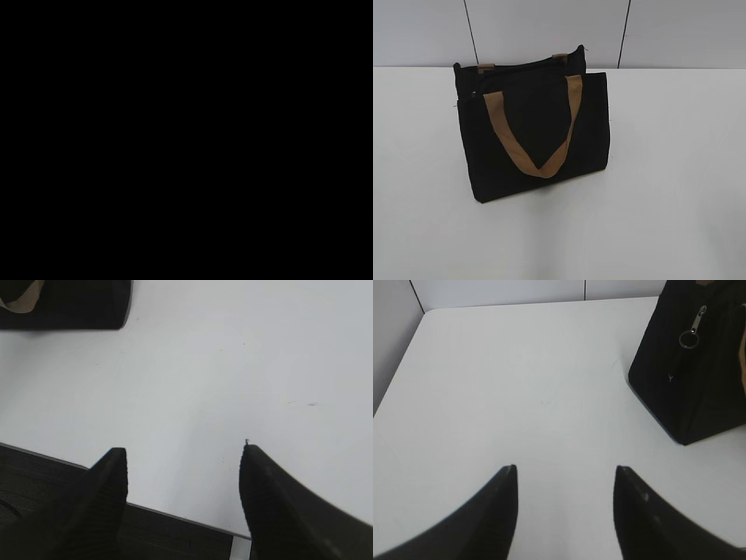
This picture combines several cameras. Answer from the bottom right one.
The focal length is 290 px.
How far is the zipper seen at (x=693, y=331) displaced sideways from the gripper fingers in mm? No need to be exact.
right by 148mm
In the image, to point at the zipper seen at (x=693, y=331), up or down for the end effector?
up
